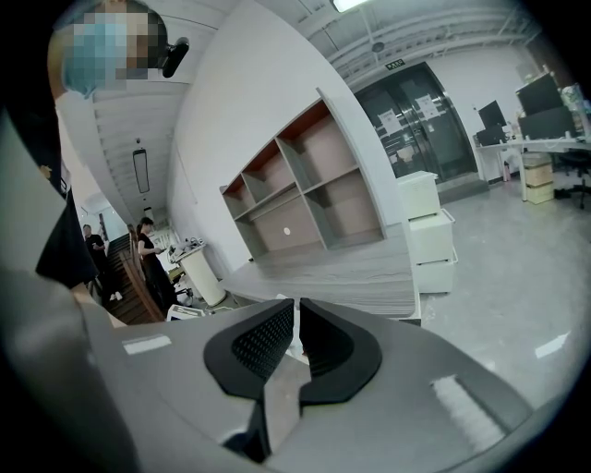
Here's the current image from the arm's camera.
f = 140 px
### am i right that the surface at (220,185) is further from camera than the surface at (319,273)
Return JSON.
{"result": true}

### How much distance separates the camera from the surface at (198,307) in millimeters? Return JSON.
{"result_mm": 1694}

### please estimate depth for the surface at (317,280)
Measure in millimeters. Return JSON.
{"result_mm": 417}

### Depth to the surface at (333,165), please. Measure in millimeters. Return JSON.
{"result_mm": 569}

